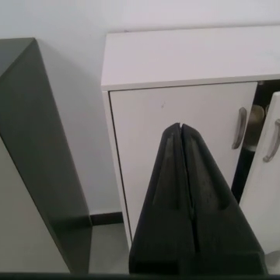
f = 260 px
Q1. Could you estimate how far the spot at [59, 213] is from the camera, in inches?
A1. 25.8 in.

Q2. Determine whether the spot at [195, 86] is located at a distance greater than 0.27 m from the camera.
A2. Yep.

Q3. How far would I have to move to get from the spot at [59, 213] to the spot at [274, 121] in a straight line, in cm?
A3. 53.3 cm.

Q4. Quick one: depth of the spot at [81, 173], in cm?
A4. 85.7 cm.

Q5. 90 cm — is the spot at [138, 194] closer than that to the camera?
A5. Yep.

